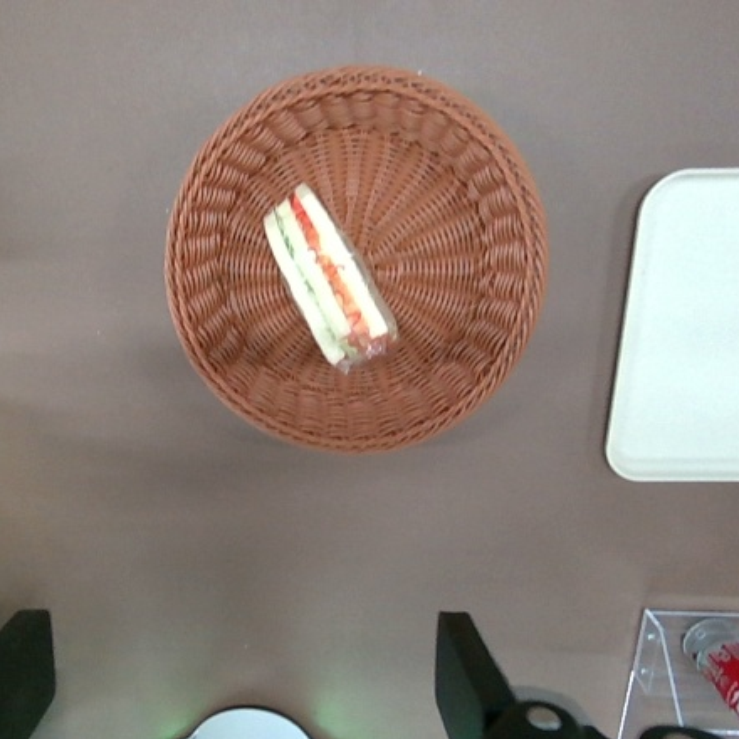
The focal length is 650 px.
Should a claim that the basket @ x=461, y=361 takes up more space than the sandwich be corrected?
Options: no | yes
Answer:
no
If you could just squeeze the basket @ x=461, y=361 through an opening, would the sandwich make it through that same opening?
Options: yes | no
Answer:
yes
